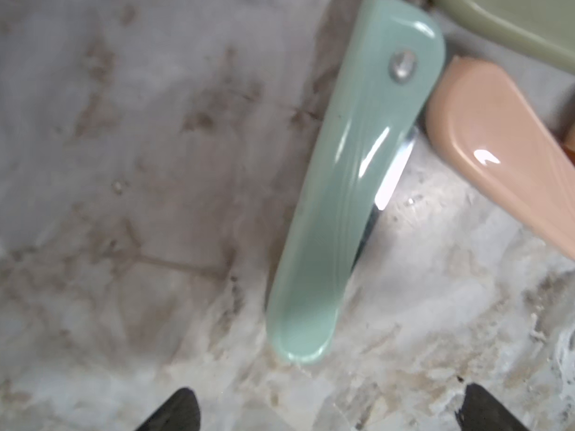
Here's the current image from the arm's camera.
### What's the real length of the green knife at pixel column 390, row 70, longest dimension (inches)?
4.1

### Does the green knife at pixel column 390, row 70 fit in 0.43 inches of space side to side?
No

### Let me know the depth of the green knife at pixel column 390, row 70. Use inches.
2.9

